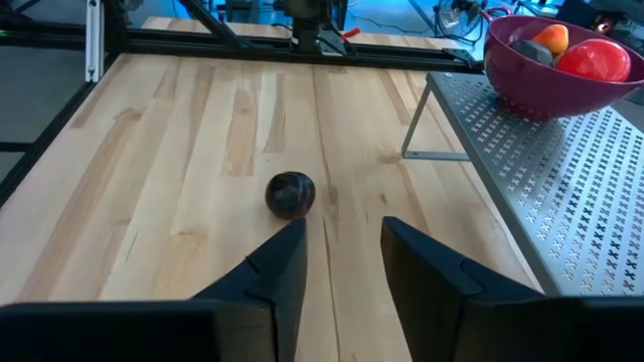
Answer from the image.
Tracing a straight line with your finger from the red ball near (594, 60) toward the dark ball near (290, 193), do you move left or right?
Answer:
left
Which side edge of the image is the red ball near (594, 60) close to, right or left?
Answer:
right
